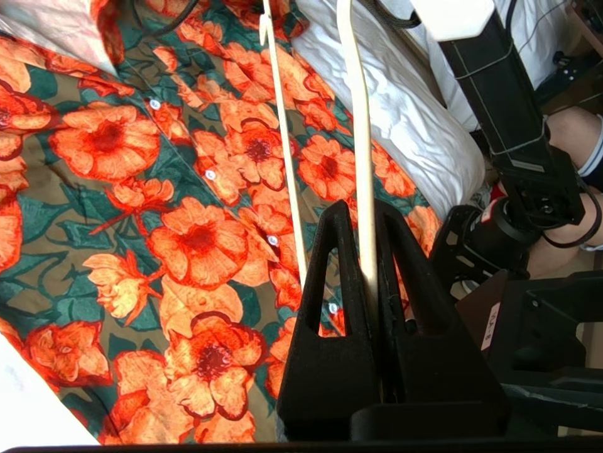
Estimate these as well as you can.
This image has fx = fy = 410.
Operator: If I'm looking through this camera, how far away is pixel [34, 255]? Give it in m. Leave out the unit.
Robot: 0.37
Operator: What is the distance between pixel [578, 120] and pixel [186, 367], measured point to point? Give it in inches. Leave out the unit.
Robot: 57
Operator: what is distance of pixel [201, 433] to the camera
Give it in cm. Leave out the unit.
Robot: 36
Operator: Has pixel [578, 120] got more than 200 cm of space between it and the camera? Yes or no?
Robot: No
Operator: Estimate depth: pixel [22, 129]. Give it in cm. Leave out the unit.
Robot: 41
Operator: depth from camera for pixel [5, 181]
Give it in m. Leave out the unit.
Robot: 0.38
